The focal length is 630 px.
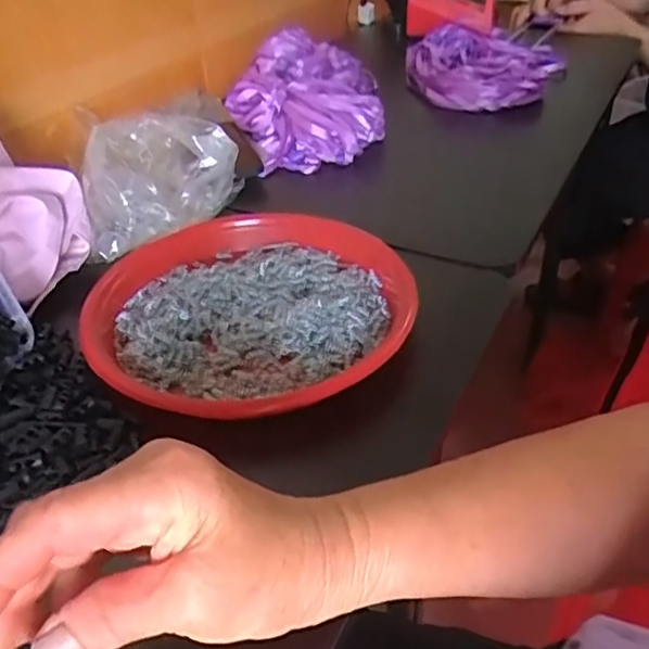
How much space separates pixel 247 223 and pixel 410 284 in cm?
16.8

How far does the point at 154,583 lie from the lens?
0.21m

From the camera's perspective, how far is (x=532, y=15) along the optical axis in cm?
115.5

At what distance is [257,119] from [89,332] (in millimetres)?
426

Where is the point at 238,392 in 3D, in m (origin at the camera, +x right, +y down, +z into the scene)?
(-0.057, 0.044, 0.412)

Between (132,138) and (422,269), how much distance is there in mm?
283

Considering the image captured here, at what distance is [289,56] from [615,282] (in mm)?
969

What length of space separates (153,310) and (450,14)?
81.3cm

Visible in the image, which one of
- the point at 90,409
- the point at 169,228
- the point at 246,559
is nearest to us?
the point at 246,559

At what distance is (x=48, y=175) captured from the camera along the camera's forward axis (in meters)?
0.53

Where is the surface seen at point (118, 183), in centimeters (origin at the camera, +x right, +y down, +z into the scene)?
(-16.2, -11.1, 49.6)

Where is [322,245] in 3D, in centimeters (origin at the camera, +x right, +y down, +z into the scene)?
(-0.1, -6.9, 54.9)

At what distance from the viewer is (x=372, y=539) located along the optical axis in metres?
0.26

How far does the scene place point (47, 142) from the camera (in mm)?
659

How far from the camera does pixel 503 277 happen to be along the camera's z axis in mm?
527

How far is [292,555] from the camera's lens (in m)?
0.23

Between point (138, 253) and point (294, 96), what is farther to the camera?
point (294, 96)

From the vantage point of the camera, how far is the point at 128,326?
466mm

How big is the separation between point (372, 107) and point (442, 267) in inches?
10.62

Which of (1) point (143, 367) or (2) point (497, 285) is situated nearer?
(1) point (143, 367)

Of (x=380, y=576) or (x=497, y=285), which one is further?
(x=497, y=285)

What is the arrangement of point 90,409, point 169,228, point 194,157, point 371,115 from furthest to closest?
1. point 371,115
2. point 194,157
3. point 169,228
4. point 90,409

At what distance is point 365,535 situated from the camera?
0.26 metres
